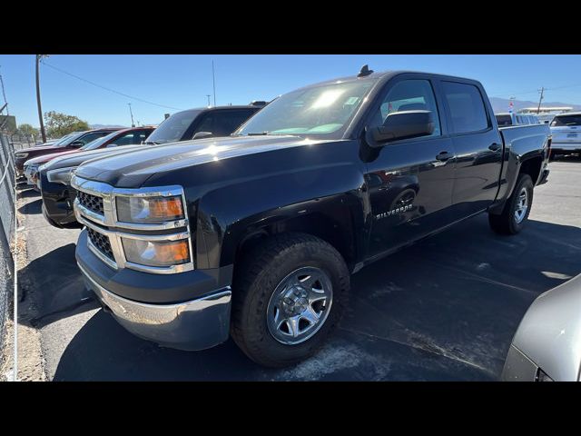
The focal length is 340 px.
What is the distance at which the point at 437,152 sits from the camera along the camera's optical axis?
10.3 feet

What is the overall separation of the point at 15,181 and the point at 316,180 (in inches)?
505

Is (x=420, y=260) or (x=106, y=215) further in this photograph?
(x=420, y=260)

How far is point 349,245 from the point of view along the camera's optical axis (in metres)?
2.57

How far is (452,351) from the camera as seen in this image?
8.16ft

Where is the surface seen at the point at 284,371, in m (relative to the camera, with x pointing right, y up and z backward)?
(-0.04, -1.05, -2.36)

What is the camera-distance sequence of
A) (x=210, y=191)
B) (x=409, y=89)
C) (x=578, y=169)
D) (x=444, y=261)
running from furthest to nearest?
(x=578, y=169) > (x=444, y=261) > (x=409, y=89) > (x=210, y=191)

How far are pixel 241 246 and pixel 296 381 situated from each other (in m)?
0.95

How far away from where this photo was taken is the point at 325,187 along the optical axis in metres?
2.28

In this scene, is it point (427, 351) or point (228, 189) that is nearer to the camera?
point (228, 189)

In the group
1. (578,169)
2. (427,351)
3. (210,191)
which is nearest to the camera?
(210,191)

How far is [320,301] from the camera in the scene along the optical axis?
2475mm

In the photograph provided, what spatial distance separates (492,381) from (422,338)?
546mm

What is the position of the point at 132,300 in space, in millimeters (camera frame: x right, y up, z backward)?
(-865, -451, -1878)

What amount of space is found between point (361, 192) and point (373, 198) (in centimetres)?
16

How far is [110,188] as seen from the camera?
6.25ft

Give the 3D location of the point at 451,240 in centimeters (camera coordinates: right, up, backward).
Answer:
(231, -32, -489)

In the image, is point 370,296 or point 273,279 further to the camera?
point 370,296

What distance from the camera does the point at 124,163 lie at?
216cm

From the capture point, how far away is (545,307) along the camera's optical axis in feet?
5.23

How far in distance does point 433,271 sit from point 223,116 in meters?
4.44

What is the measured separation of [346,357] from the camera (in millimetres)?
2465

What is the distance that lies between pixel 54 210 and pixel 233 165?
12.5ft
